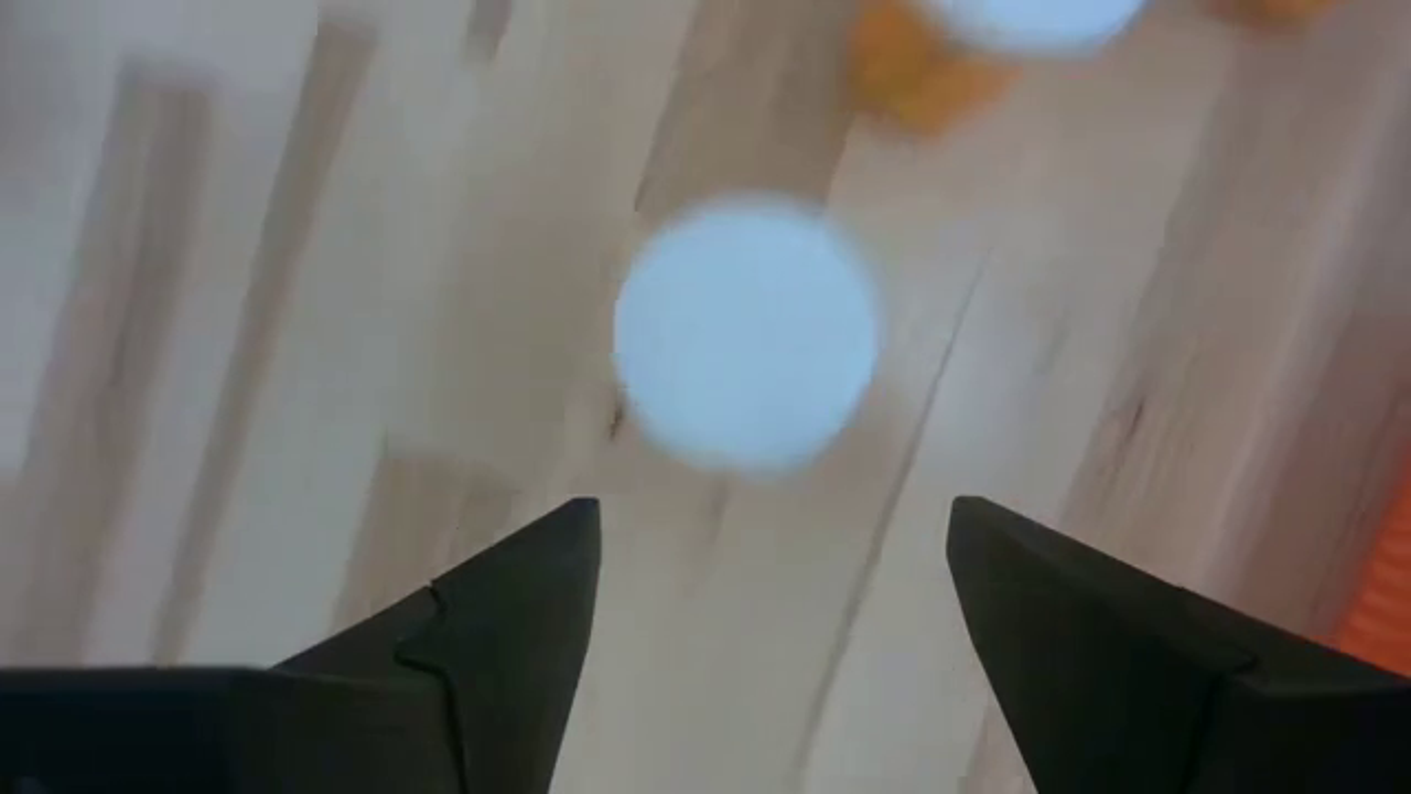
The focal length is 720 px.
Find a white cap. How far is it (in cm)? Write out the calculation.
Position in the image: (746, 329)
Endpoints: (616, 334), (880, 334)
Size in pixels = 880 - 616 = 264 px
Real size ~ 4.4 cm
Distance from the camera = focal length * real size / size in pixels = 720 * 4.4 / 264 = 12.0 cm
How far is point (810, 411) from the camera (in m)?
0.12
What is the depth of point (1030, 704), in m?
0.08
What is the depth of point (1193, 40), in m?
0.18
